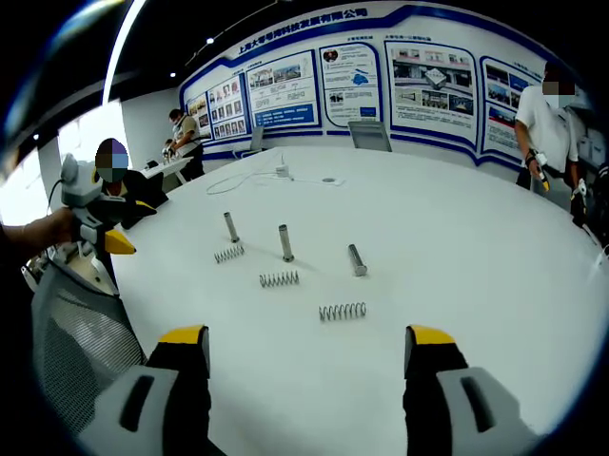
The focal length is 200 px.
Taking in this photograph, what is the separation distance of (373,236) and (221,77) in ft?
12.42

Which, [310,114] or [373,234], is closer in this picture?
[373,234]

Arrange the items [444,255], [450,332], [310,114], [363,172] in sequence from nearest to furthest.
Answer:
[450,332] < [444,255] < [363,172] < [310,114]

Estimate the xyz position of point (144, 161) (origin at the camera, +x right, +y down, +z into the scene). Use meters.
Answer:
(-3.593, -1.628, 3.054)

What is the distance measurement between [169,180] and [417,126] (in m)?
2.93

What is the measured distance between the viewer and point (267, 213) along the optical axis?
0.45 meters

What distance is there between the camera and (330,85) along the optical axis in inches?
71.85

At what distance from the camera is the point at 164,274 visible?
29.0 cm

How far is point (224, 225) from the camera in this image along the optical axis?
415mm

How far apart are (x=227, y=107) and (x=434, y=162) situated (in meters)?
3.34

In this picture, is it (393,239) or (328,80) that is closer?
(393,239)

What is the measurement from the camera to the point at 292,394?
13.9cm

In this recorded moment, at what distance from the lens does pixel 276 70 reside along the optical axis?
1.99 m

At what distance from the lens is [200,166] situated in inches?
89.46

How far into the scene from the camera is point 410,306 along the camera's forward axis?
0.678 feet

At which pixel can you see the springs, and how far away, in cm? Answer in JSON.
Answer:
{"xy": [343, 310], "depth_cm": 21.8}

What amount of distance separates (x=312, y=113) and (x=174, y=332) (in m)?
2.61

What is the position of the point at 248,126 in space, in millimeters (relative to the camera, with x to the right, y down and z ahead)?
(-949, -1738, 2769)
